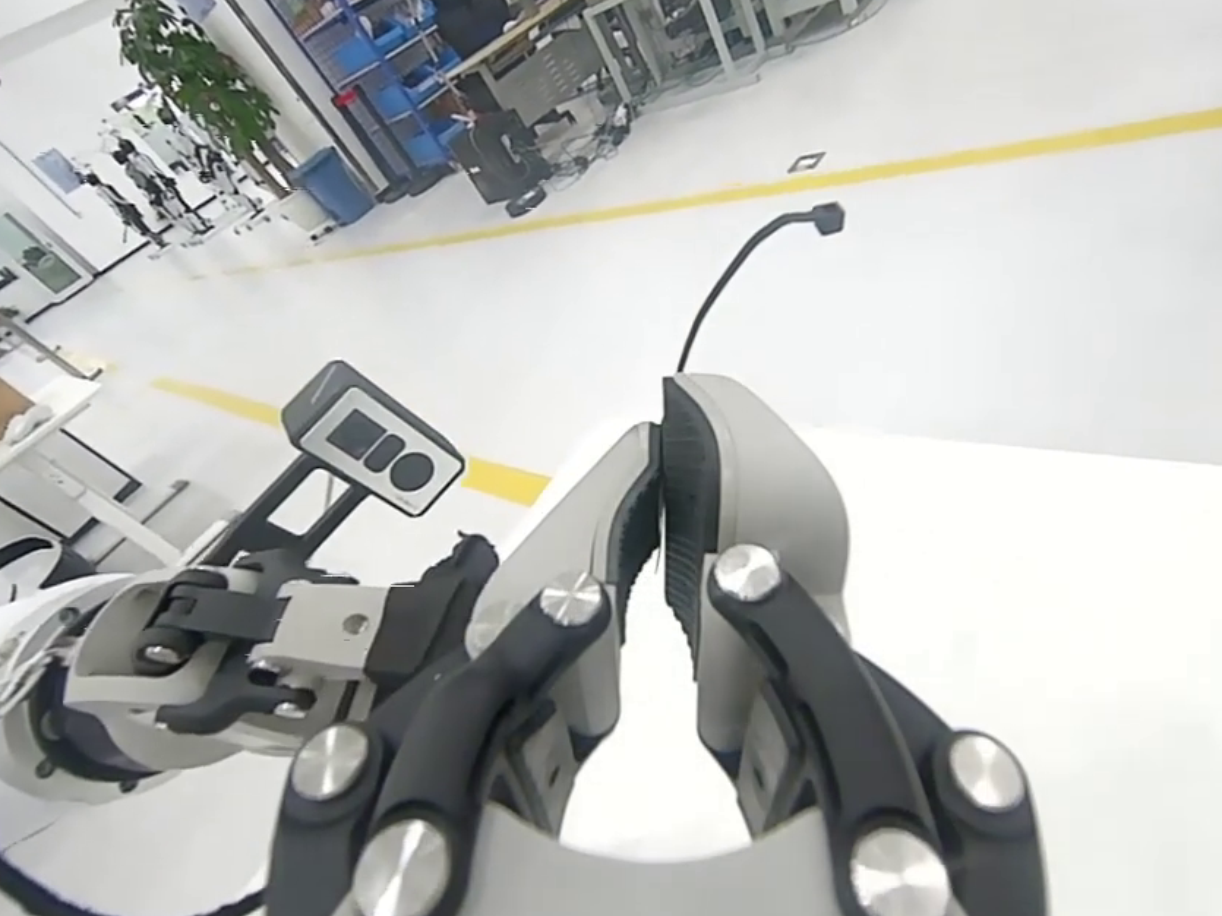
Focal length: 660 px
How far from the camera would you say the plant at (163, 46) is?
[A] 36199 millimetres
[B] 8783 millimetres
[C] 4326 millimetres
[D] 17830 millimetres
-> [C]
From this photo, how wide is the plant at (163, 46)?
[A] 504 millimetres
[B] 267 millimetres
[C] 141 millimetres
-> [A]
